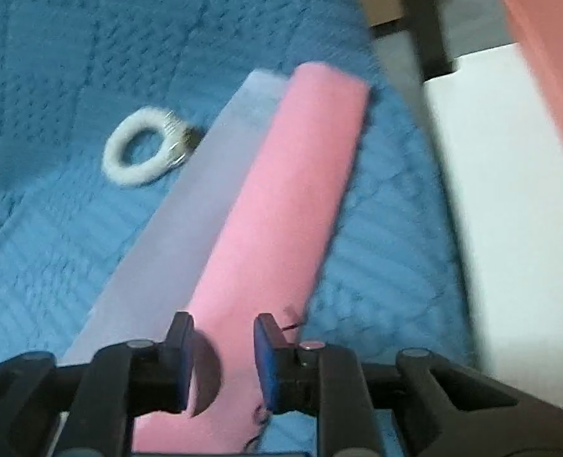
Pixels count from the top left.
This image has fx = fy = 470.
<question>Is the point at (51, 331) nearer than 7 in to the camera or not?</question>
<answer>No.</answer>
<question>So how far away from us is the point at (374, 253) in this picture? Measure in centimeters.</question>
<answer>23.2</answer>
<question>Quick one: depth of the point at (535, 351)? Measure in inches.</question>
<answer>7.1</answer>
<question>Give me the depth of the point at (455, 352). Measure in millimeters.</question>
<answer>193</answer>
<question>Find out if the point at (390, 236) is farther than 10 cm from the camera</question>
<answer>Yes.</answer>
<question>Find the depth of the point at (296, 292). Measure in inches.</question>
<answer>8.7</answer>
